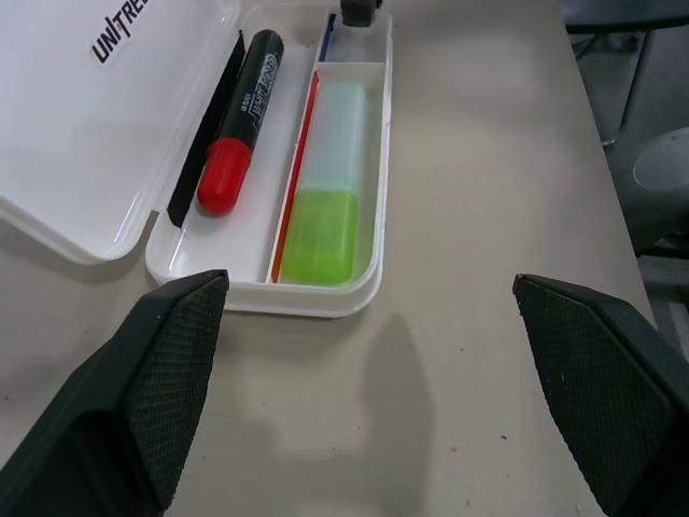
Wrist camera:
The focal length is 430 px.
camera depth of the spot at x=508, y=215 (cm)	18
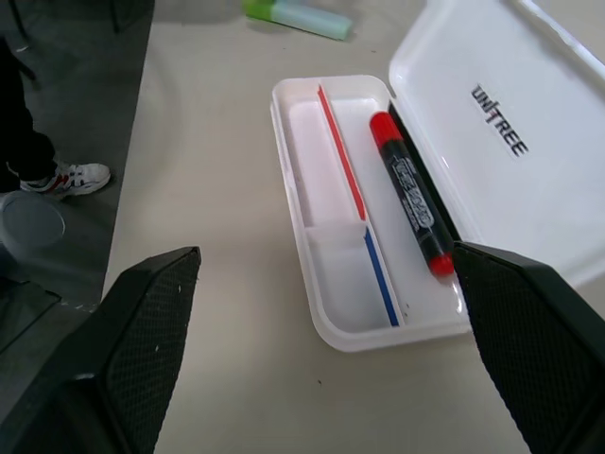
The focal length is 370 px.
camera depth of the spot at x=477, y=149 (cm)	20
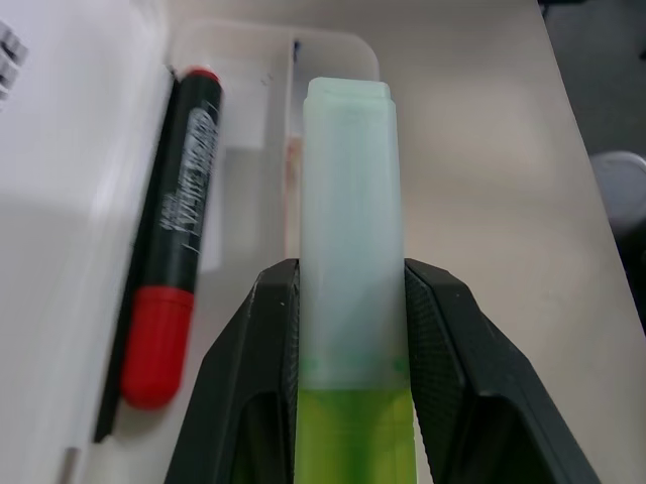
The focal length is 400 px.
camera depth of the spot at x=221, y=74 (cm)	16
